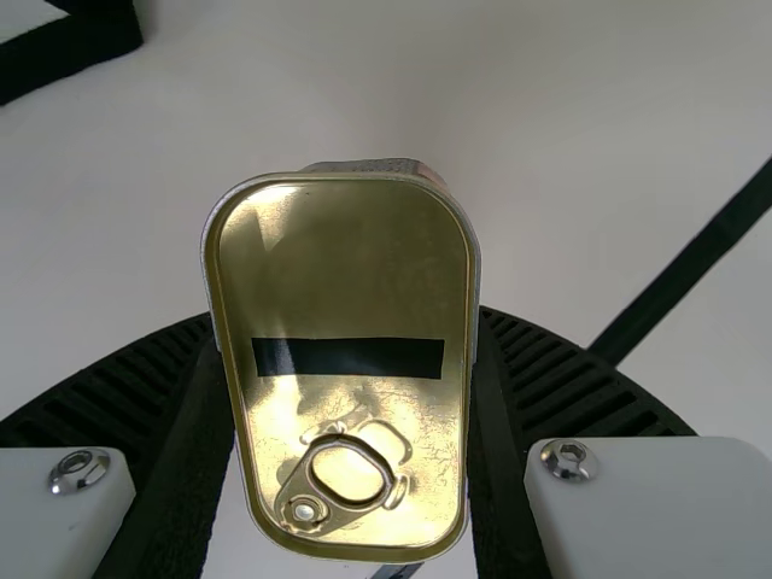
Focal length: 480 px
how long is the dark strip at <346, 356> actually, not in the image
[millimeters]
Approx. 39 millimeters.
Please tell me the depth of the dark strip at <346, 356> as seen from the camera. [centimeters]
Approx. 9.9 centimeters.
